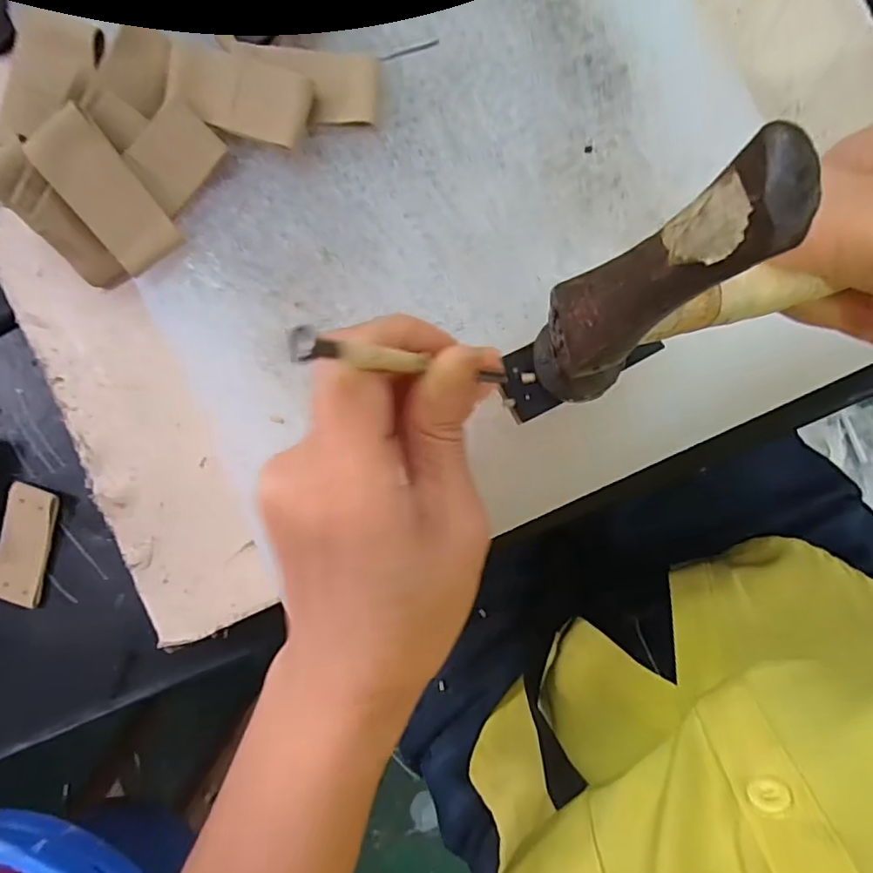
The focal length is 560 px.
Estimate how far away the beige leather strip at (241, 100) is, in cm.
22.6
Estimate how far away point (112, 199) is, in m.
0.224
